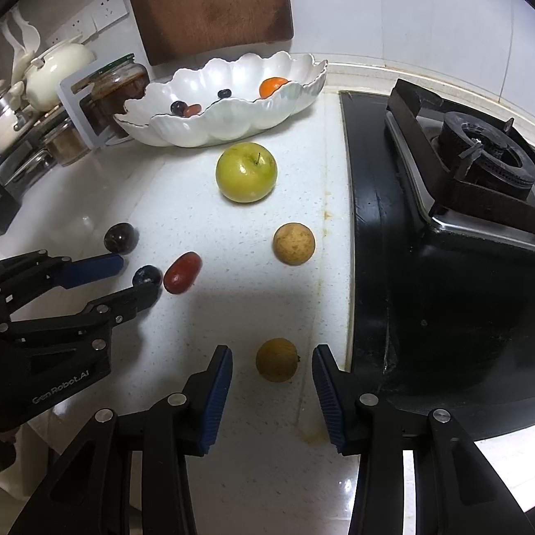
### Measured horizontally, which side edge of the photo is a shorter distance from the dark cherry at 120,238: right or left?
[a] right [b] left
b

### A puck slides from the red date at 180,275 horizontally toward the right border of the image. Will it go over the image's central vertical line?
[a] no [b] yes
b

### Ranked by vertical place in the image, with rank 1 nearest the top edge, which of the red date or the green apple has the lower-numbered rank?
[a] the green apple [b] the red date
a

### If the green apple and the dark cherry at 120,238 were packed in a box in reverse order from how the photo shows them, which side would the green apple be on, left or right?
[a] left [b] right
a

